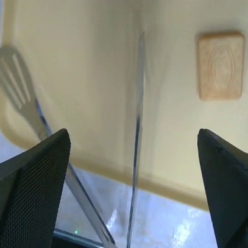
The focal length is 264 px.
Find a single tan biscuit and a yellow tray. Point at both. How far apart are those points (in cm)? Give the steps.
Single tan biscuit: at (220, 66), depth ~ 21.8 cm
Yellow tray: at (72, 28), depth ~ 22.9 cm
Gap across the image ~ 13.0 cm
Depth gap = 22.9 - 21.8 = 1.1 cm
Distance = sqrt(gap across the image**2 + depth gap**2) = sqrt(13.0**2 + 1.1**2) = 13.0 cm
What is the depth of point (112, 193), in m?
0.31
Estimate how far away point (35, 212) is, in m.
0.10
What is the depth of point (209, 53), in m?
0.22
